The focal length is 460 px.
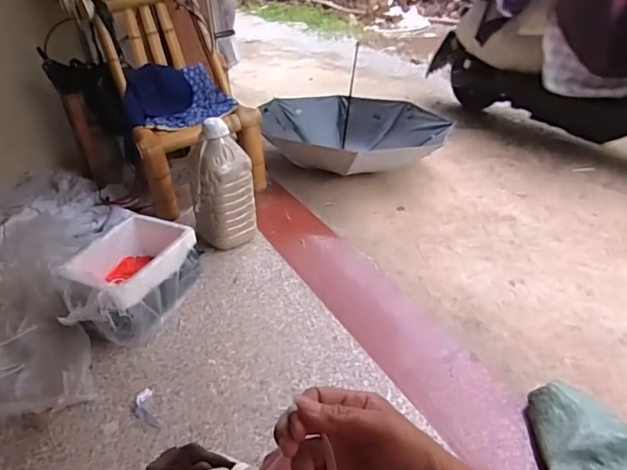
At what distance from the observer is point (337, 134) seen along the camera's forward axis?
234.8 cm

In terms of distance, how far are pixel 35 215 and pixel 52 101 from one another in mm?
609

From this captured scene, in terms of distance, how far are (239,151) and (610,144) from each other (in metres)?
1.742

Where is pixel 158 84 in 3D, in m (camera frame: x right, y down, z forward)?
(-0.570, -0.542, 1.692)

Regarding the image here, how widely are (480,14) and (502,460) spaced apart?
221.1 centimetres

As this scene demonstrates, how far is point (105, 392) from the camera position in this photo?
1.016 metres

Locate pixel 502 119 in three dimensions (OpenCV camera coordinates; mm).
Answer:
(994, -604, 2700)

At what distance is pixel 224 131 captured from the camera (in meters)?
1.372

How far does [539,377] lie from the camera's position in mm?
1125

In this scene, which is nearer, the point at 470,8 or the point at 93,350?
the point at 93,350

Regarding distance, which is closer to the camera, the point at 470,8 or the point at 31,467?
the point at 31,467

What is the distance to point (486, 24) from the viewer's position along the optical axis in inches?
97.40

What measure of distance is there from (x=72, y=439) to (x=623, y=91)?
2386mm

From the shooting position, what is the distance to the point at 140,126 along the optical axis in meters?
1.583

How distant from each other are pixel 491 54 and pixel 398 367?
1.997 metres

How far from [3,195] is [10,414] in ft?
3.682

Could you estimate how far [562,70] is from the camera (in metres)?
2.161

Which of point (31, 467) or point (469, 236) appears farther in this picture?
point (469, 236)

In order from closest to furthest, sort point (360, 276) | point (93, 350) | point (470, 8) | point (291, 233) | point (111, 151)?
point (93, 350) < point (360, 276) < point (291, 233) < point (111, 151) < point (470, 8)

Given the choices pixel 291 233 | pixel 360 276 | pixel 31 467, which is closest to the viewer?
pixel 31 467

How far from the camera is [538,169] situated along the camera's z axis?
211.9cm

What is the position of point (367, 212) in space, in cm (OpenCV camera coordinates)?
(18.1, -7.1, 167.2)

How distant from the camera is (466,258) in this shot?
1530 millimetres
